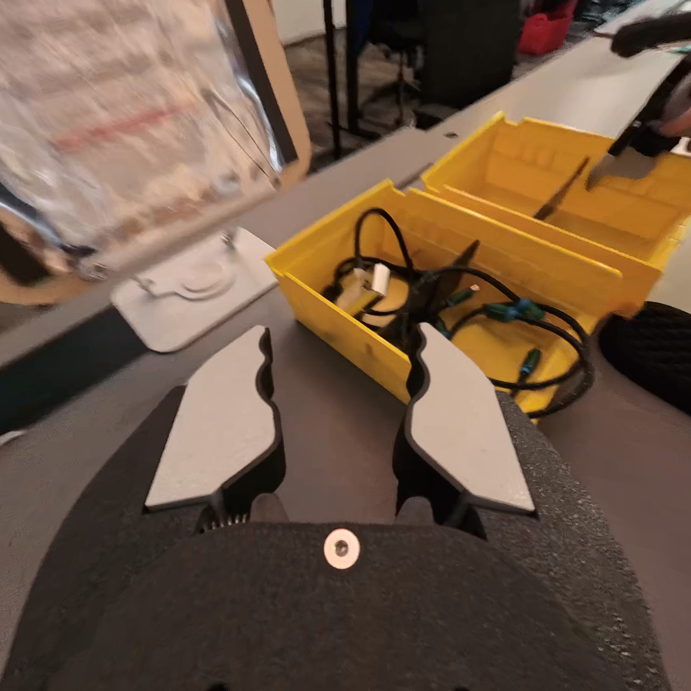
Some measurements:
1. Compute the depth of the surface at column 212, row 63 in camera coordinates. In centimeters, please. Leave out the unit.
26
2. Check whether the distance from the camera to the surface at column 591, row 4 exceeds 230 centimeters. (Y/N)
Y
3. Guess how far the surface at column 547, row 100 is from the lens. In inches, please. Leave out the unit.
33
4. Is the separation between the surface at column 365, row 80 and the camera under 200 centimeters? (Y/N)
N
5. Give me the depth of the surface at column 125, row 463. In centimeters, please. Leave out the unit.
7
